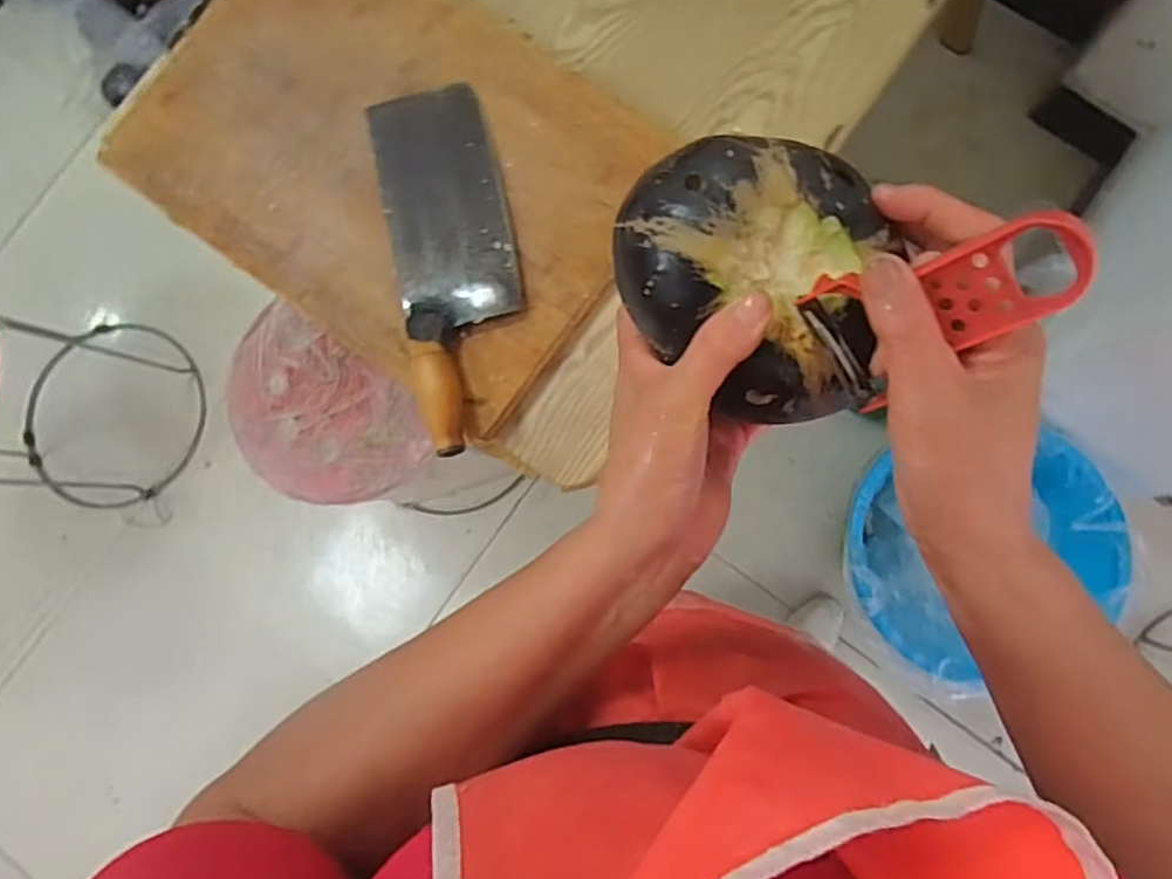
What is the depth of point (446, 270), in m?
0.61
